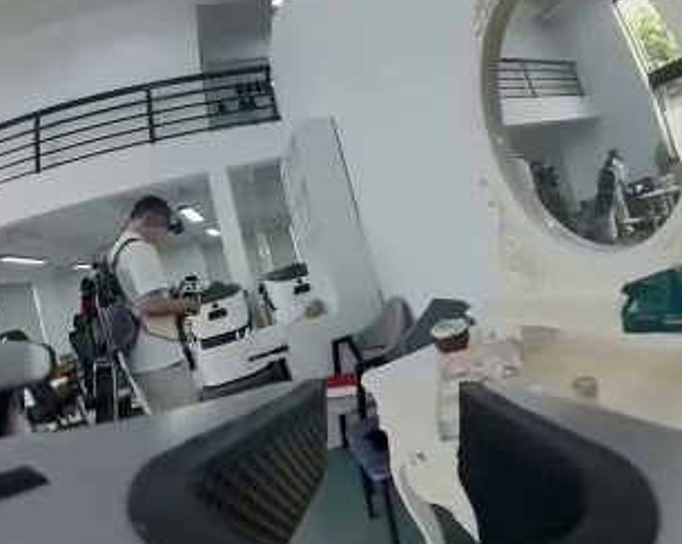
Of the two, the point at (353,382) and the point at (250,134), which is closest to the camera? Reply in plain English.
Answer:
The point at (353,382).
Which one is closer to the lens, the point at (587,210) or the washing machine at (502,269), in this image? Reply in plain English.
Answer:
I don't see any washing machine in this image.
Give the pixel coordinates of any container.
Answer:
(587,389)
